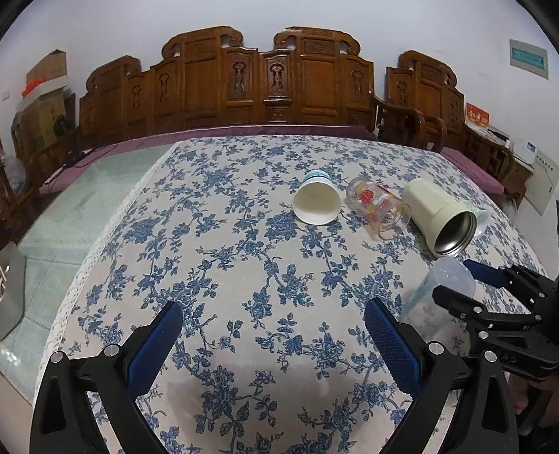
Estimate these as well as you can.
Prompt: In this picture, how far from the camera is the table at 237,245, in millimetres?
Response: Around 307 mm

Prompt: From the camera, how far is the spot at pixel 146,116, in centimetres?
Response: Around 117.7 cm

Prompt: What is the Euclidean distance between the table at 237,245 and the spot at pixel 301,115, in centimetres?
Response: Around 117.2 cm

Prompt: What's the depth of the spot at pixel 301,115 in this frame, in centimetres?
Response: Around 123.2 cm

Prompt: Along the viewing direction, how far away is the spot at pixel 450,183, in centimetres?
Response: Around 50.9 cm

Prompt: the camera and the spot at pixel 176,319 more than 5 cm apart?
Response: Yes

